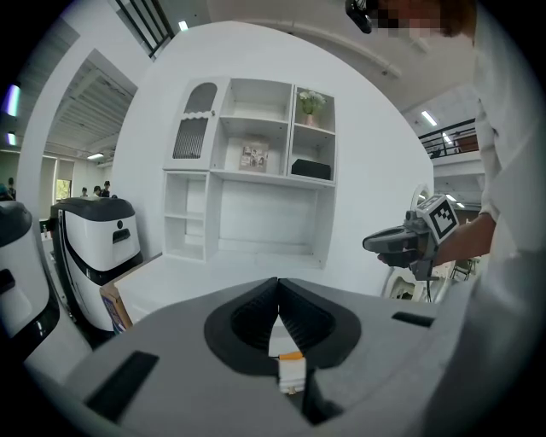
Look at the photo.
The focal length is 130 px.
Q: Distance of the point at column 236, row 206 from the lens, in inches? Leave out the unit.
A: 34
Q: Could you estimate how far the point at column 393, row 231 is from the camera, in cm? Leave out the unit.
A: 23
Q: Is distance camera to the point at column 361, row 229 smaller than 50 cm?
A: no
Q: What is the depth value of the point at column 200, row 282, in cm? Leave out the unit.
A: 48
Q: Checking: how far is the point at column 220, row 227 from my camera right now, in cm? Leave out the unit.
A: 87
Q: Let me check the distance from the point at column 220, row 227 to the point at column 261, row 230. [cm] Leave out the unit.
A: 29
